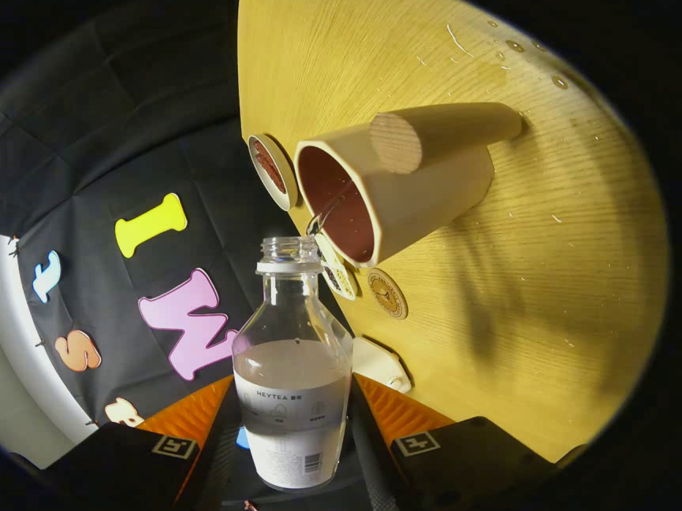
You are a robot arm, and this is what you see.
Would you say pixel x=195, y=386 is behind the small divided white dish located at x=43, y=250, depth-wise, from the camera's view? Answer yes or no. Small divided white dish not visible
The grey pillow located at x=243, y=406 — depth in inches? No grey pillow visible
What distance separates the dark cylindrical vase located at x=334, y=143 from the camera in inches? Can't see any dark cylindrical vase
